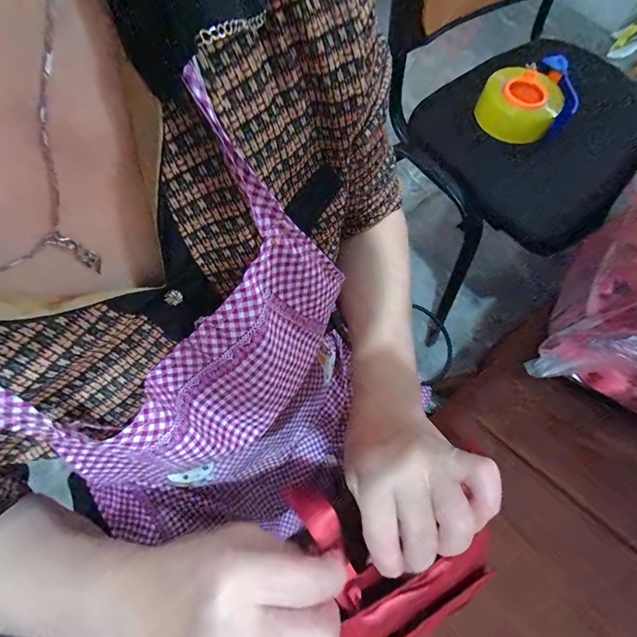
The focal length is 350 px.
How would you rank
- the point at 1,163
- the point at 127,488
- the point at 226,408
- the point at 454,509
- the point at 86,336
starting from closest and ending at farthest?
the point at 1,163
the point at 86,336
the point at 454,509
the point at 226,408
the point at 127,488

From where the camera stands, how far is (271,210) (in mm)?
187

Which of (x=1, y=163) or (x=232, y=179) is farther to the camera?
(x=232, y=179)

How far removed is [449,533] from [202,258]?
21.0 cm

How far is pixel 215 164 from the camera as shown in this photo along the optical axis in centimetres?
16.7

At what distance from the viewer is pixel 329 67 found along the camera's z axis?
17.3 centimetres

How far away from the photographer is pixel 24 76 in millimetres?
112

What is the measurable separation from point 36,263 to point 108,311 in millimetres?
37

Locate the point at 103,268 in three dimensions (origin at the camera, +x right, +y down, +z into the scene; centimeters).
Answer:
(-10.8, -2.5, 17.1)

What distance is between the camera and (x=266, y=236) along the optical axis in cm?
19.3

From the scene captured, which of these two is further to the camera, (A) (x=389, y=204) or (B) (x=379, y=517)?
(A) (x=389, y=204)

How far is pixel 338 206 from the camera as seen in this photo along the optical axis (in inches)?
9.64

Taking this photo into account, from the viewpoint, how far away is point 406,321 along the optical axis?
0.302 m

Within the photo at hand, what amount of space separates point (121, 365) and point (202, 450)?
7.4cm

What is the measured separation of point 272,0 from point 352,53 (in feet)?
0.142

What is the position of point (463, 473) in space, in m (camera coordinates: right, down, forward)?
(0.089, 0.095, 0.212)

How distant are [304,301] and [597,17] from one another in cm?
228.8

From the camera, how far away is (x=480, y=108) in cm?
63.4

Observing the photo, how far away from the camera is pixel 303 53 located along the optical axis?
0.166 meters

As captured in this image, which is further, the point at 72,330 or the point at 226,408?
the point at 226,408

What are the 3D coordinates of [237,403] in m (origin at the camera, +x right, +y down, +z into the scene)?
(-0.058, 0.061, 0.244)

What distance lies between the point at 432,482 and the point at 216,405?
14.9 cm

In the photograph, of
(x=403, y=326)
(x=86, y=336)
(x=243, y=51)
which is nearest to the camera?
(x=243, y=51)
